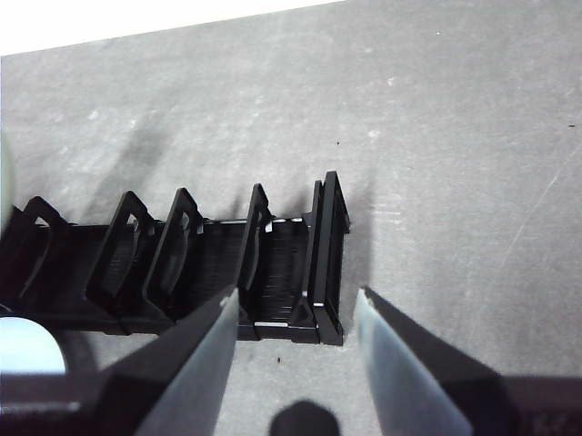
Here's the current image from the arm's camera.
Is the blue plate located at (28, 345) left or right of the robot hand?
left
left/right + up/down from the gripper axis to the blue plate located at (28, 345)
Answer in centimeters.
25.4 left; 18.1 down
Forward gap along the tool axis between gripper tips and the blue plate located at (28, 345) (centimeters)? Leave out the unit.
21.2
